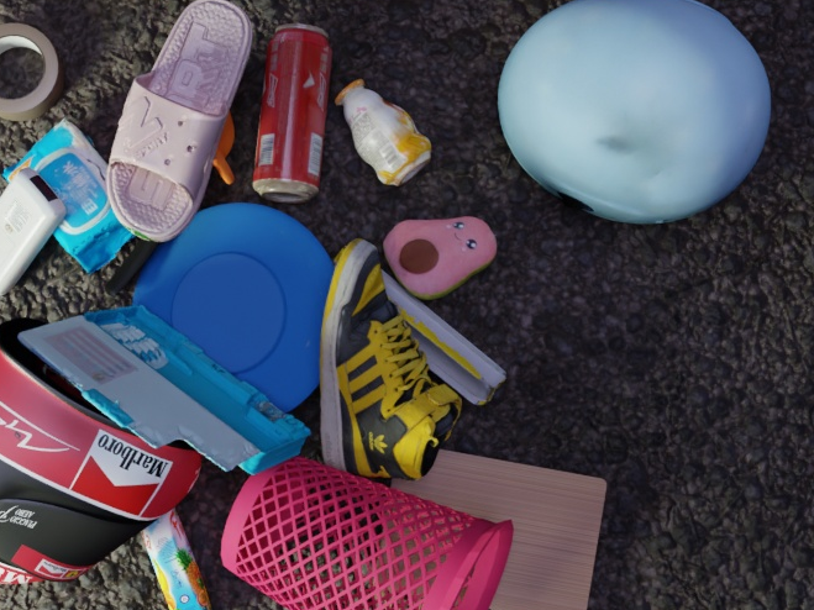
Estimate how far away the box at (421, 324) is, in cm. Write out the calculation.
Opposite edges: (331, 283), (505, 375)
True size ~ 19.6 cm
Size in pixels = sqrt((505 - 331)**2 + (375 - 283)**2) = 197 px
Focal length ~ 1130 px
Distance = focal length * true size / size in pixels = 1130 * 19.6 / 197 = 112.4 cm
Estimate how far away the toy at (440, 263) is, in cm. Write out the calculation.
Opposite edges: (383, 253), (496, 253)
True size ~ 11.3 cm
Size in pixels = 496 - 383 = 113 px
Distance = focal length * true size / size in pixels = 1130 * 11.3 / 113 = 113.0 cm
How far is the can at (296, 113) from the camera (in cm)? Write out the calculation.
Opposite edges: (302, 24), (283, 203)
True size ~ 18.1 cm
Size in pixels = sqrt((302 - 283)**2 + (203 - 24)**2) = 180 px
Distance = focal length * true size / size in pixels = 1130 * 18.1 / 180 = 113.6 cm
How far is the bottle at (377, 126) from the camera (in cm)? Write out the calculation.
Opposite edges: (345, 87), (415, 174)
True size ~ 11.3 cm
Size in pixels = sqrt((415 - 345)**2 + (174 - 87)**2) = 112 px
Distance = focal length * true size / size in pixels = 1130 * 11.3 / 112 = 114.0 cm
